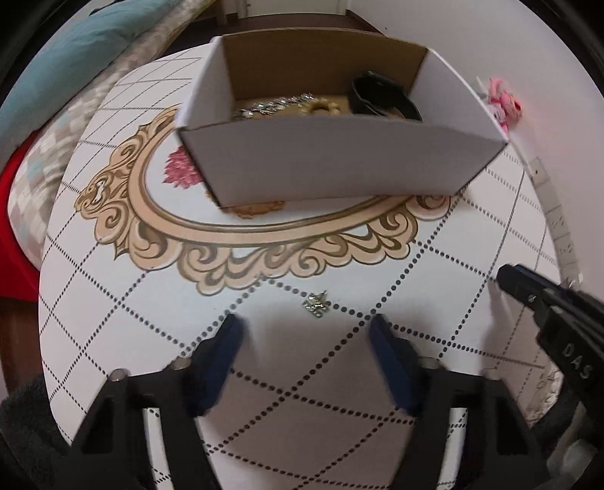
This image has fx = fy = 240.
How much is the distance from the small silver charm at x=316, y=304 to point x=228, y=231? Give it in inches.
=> 2.7
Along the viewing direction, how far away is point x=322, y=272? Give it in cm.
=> 13.4
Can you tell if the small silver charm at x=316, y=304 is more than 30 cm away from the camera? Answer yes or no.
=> No
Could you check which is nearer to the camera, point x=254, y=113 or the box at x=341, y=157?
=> box at x=341, y=157
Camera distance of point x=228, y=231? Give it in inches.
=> 5.5
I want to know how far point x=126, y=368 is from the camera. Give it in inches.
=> 4.2
